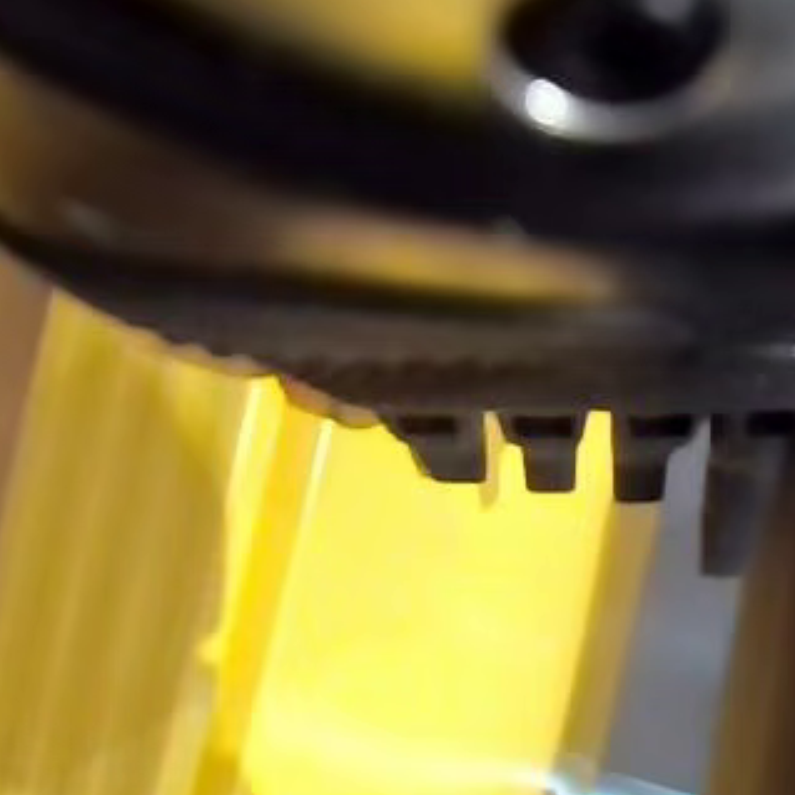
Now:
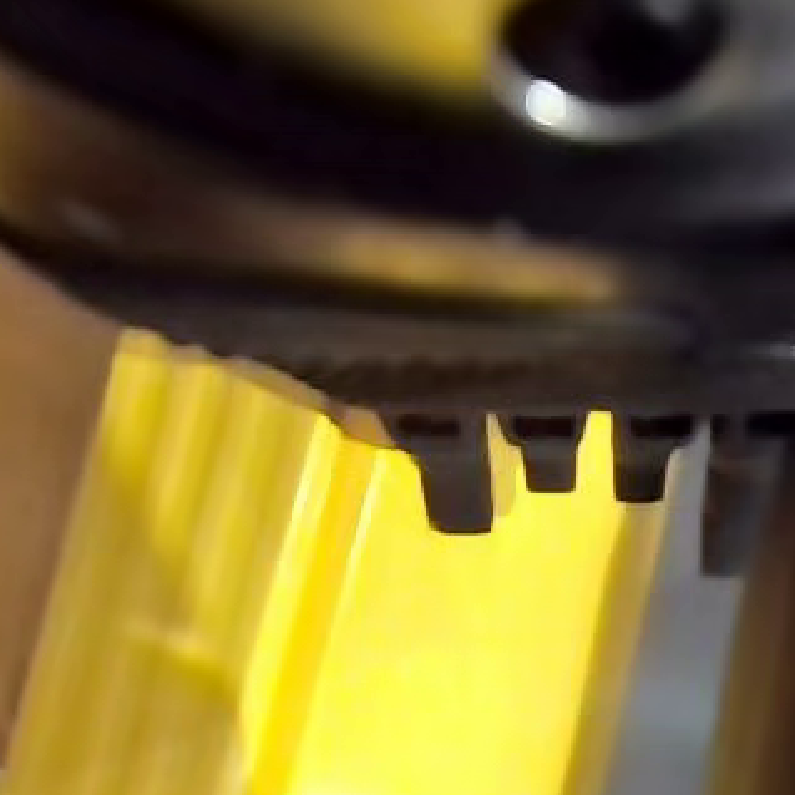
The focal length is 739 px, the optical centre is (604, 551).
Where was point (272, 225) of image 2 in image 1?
on the gripper
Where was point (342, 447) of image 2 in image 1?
hidden
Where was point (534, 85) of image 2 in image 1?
moved
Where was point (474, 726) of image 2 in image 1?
[469, 622]
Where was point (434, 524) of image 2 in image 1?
hidden
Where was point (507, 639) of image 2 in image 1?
[502, 536]
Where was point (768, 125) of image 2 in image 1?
on the gripper
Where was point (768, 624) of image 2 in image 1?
on the gripper
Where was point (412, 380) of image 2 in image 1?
on the gripper
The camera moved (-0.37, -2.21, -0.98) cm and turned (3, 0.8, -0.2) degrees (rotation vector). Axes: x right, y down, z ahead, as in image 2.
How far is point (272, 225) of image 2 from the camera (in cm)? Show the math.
Match in image 1: it moves with the camera, so can't triangulate
Estimated depth ≈ 5.0 cm
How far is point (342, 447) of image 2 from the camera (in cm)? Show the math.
Match in image 1: hidden, so can't triangulate
Estimated depth ≈ 12.7 cm
